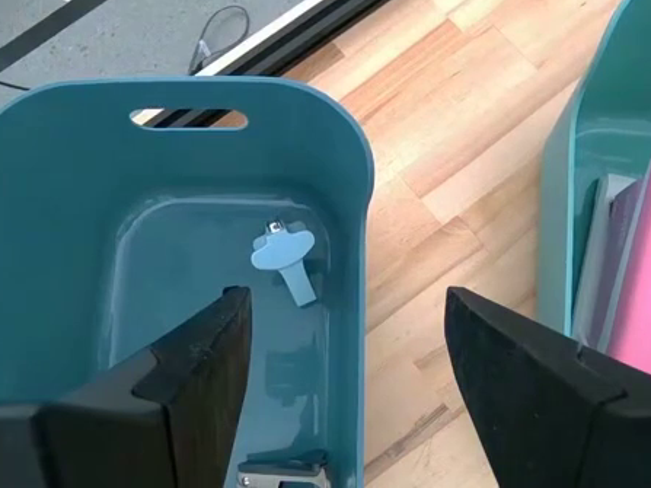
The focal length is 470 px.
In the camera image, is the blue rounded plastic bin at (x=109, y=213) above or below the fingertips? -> In the camera image, the blue rounded plastic bin at (x=109, y=213) is above the fingertips.
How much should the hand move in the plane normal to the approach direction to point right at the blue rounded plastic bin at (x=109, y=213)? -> Move the gripper 5.5in left and 1.5in down.
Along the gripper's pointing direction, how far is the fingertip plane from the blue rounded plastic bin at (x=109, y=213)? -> 7.5in.
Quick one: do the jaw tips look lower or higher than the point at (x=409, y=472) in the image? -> In the image, the jaw tips appear higher than the point at (x=409, y=472).
